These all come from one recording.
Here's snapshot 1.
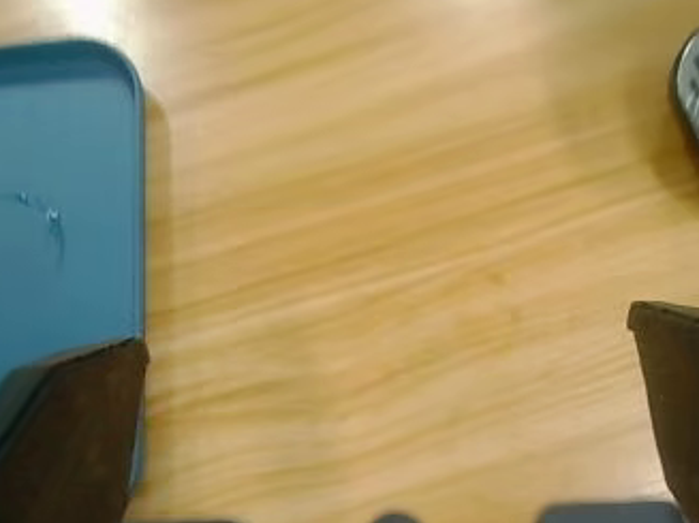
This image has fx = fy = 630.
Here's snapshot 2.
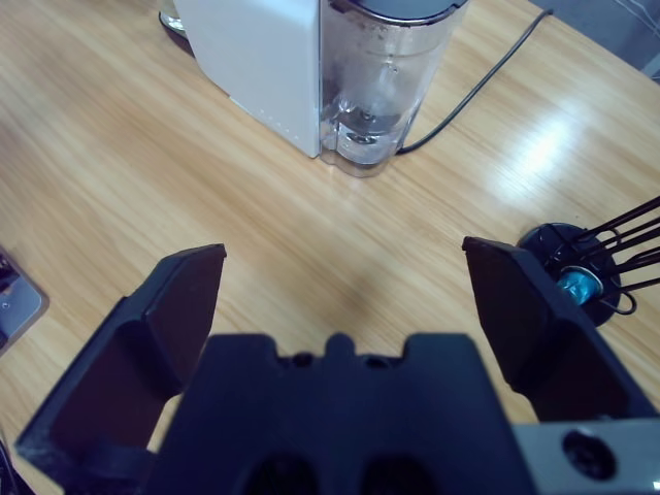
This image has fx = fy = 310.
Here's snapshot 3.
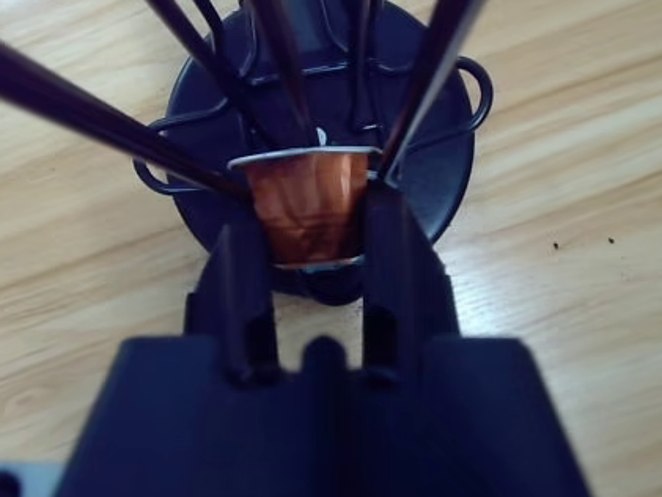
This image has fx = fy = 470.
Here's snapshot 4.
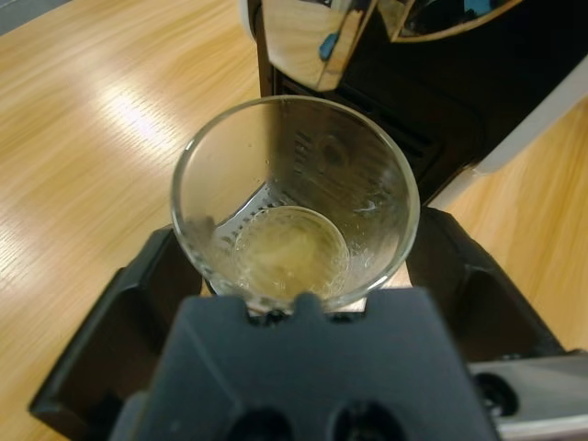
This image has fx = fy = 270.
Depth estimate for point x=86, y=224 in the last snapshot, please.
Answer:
Roughly 18.1 cm from the viewpoint.
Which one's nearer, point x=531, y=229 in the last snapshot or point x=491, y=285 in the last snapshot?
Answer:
Pretty sure it's point x=491, y=285 in the last snapshot.
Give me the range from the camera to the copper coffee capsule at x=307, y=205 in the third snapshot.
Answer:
Close to 10.2 cm.
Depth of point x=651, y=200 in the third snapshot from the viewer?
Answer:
The camera is 16.7 cm from point x=651, y=200 in the third snapshot.
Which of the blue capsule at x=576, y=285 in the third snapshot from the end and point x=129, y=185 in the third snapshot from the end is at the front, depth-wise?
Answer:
I'd say the blue capsule at x=576, y=285 in the third snapshot from the end.
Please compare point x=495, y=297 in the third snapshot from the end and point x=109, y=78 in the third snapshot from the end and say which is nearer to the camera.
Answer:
Point x=495, y=297 in the third snapshot from the end is closest.
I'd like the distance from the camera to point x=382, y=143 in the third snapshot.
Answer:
It's 15.5 cm away.
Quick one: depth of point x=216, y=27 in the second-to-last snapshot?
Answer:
Around 16.0 cm.
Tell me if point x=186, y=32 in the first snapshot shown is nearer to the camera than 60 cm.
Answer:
Yes.
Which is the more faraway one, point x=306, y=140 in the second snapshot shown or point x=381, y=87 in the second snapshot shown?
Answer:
It would be point x=306, y=140 in the second snapshot shown.
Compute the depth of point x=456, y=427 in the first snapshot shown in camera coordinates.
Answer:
26.1 cm or so.
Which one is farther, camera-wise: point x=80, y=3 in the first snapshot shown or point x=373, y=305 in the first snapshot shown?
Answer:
That would be point x=80, y=3 in the first snapshot shown.
